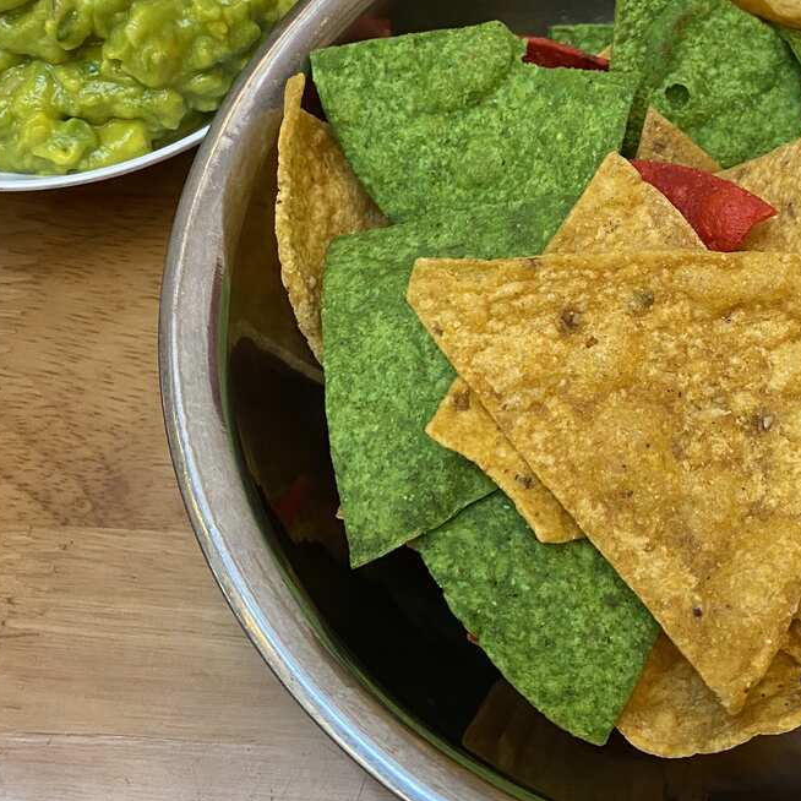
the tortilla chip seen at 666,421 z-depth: 0.316m
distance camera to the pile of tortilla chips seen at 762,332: 0.321m
